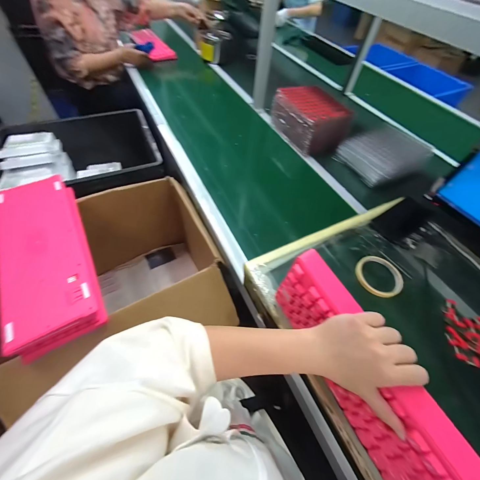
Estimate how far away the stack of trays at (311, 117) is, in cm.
89.2
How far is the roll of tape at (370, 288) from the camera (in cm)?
46.8
